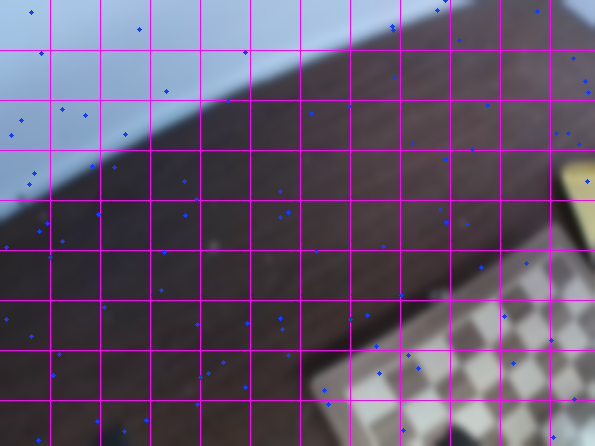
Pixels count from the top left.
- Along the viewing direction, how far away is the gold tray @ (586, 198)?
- Somewhere near 0.433 m.
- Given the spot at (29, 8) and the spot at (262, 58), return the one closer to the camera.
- It's the spot at (29, 8).
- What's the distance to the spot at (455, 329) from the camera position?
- That's 0.344 m.
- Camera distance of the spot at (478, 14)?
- Estimated at 0.601 m.
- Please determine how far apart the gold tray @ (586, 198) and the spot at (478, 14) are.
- They're about 0.347 m apart.
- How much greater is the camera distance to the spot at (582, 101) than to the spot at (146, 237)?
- About 0.081 m further away.
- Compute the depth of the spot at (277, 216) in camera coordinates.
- 0.435 m or so.
